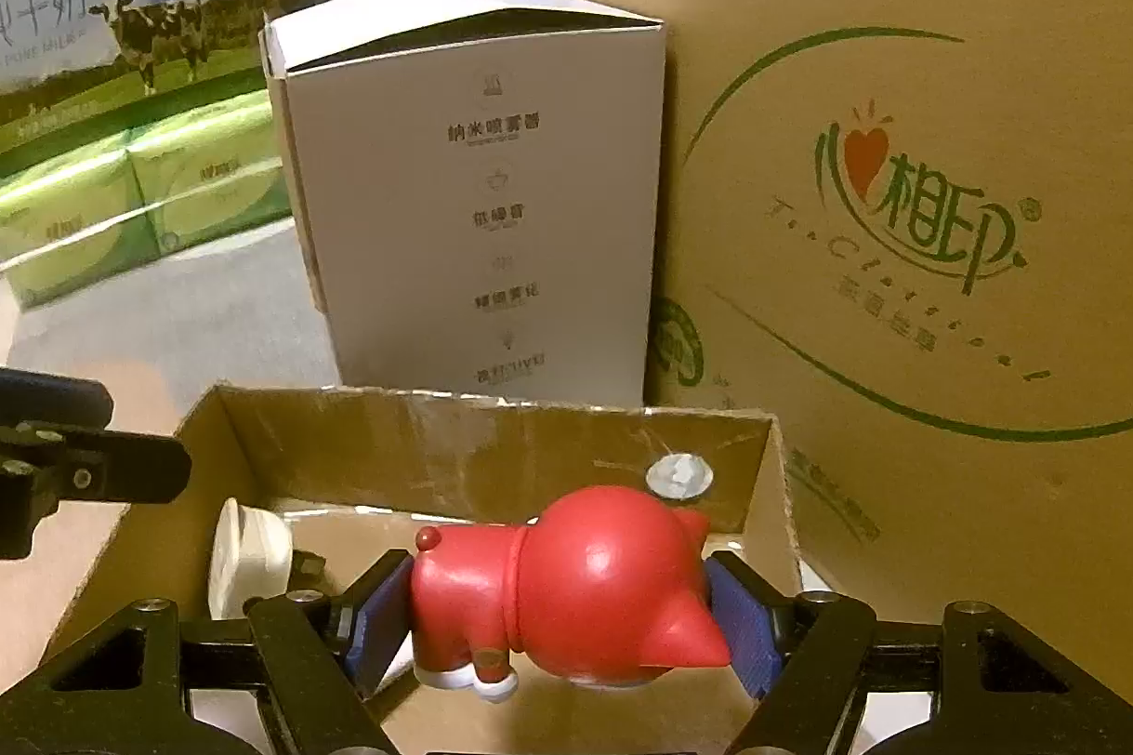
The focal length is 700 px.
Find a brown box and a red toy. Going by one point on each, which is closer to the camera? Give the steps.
Brown box: at (337, 452), depth ≈ 25.5 cm
Red toy: at (596, 590), depth ≈ 11.5 cm
Comparison: 11.5 < 25.5
Closer to the camera: red toy
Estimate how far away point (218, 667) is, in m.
0.082
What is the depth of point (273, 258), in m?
0.447
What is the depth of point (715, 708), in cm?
20.8
